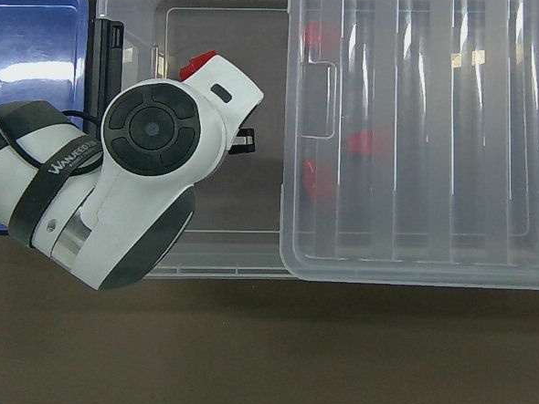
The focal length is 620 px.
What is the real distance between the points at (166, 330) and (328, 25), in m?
0.455
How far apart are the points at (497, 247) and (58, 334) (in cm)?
56.6
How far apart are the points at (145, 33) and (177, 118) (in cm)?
45.9
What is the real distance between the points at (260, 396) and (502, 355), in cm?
32.0
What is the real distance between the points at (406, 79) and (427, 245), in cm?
20.9
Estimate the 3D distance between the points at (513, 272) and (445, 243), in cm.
7.7
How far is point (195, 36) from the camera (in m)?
0.873
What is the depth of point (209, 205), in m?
0.842
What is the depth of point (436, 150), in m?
0.677
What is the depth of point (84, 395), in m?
0.816
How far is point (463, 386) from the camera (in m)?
0.816
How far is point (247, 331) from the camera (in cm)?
82.6
